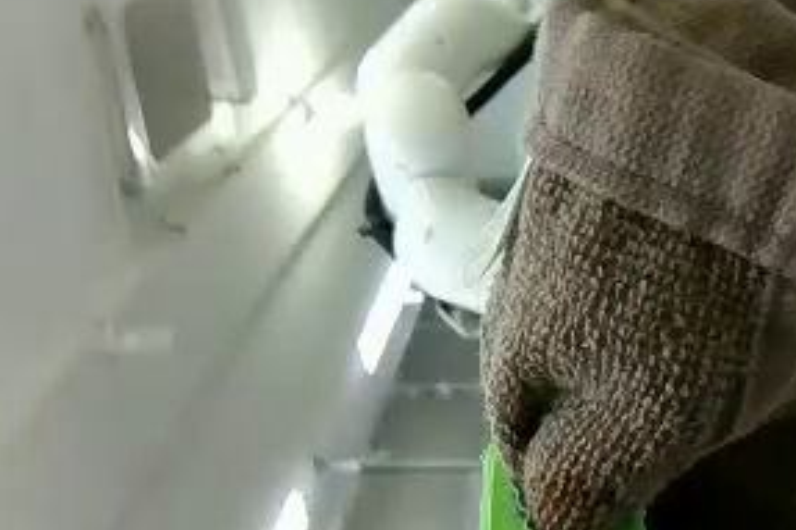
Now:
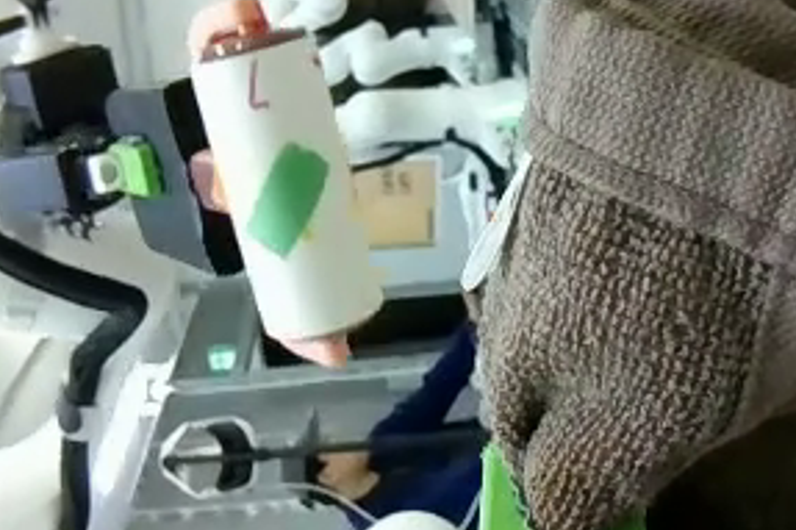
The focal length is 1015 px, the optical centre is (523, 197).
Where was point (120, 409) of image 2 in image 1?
[386, 285]
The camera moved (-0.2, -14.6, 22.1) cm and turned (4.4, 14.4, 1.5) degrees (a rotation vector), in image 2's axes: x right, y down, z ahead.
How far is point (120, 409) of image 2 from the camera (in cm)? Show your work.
Match in image 1: (386, 285)
Lens distortion: too large to triangulate
Estimated depth ≈ 453.2 cm
